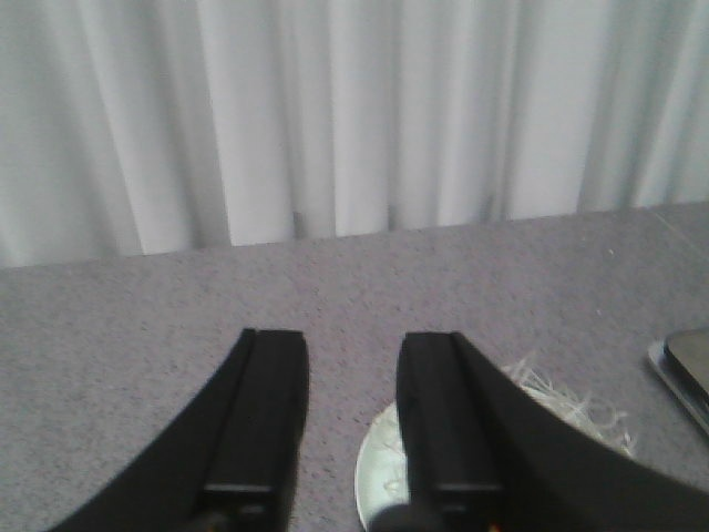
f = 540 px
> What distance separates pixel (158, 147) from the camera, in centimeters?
65.3 cm or so.
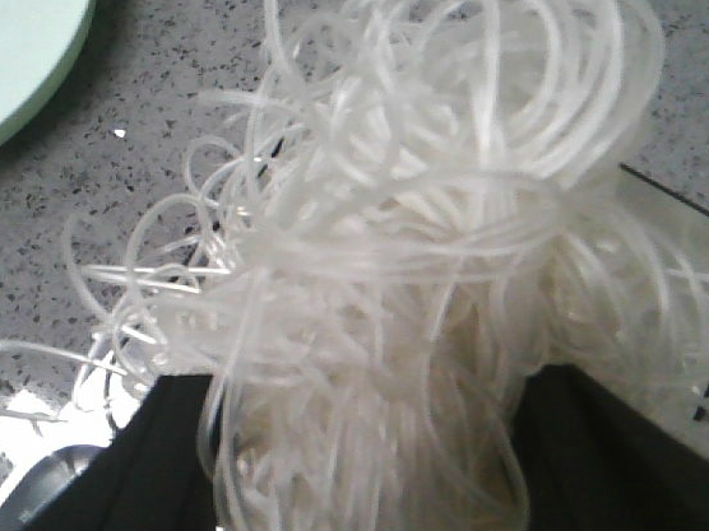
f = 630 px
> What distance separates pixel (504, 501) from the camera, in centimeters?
10.0 cm or so.
